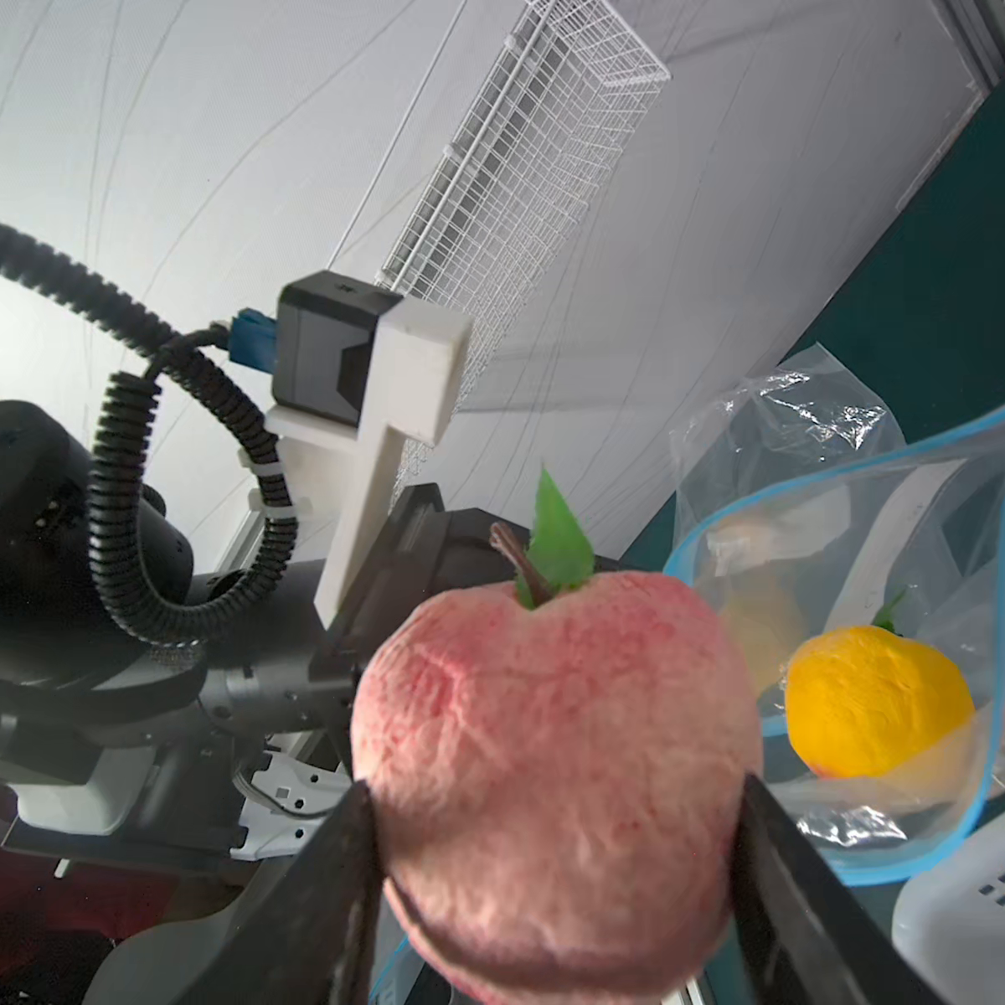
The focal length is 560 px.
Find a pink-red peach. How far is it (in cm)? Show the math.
Location: (552, 688)
Edge pixels: (368, 788), (742, 788)
Size in pixels = 742 − 368 = 374 px
Physical size ≈ 5.6 cm
Distance from the camera = focal length × physical size ÷ size in pixels = 560 × 5.6 ÷ 374 = 8.4 cm
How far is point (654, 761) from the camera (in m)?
0.081
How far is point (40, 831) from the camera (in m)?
0.331
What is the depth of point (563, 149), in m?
0.511
